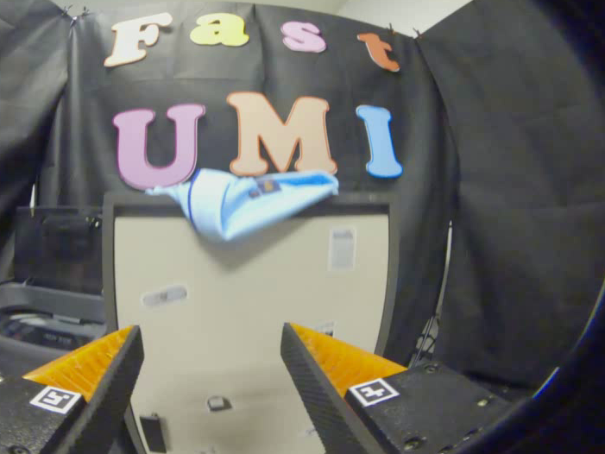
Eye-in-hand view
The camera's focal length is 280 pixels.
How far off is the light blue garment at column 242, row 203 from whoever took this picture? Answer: 28.2 cm
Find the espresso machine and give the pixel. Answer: I'd need a view that shows the espresso machine, and this one doesn't.
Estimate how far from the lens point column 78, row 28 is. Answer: 58.8 cm
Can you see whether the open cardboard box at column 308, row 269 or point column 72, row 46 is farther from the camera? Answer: I'd need a view that shows the open cardboard box, and this one doesn't.
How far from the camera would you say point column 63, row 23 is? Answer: 51.7 cm
